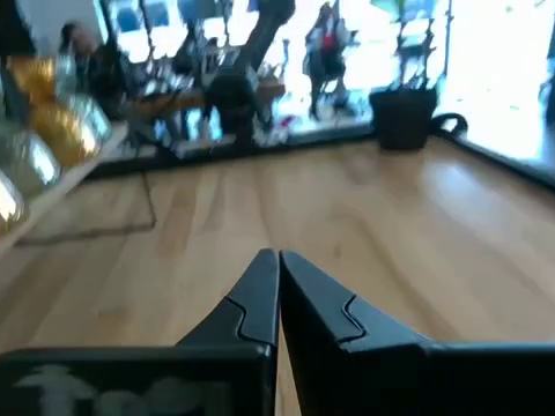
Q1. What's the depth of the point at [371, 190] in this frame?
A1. about 55.4 cm

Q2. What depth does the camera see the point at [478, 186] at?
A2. about 52.5 cm

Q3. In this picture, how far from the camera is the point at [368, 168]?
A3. about 63.0 cm

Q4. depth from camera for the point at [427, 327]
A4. about 30.8 cm

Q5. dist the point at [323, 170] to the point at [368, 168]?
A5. about 7.3 cm

